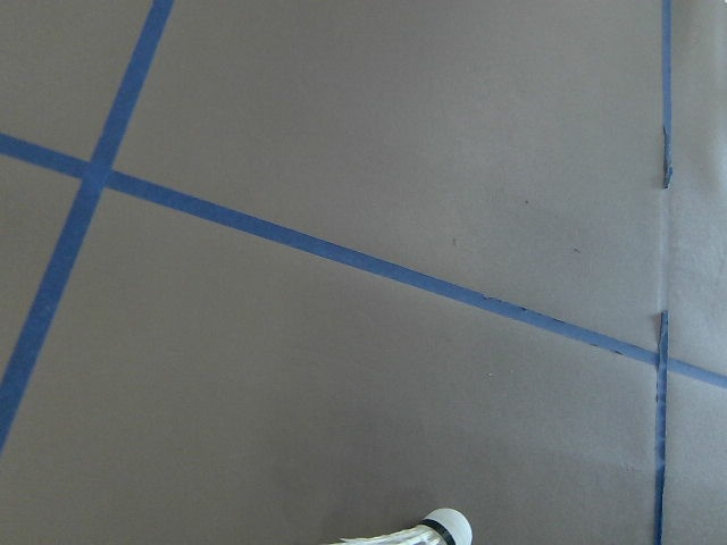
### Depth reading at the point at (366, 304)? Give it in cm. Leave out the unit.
31.1

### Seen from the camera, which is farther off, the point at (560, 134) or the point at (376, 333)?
point at (560, 134)

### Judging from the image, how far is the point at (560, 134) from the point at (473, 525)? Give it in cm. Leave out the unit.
28.9

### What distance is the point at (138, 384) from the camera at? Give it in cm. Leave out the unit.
25.3

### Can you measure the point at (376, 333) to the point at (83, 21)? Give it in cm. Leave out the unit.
22.9

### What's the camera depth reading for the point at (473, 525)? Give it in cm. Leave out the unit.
31.3

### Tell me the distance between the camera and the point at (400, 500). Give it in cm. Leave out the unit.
29.7

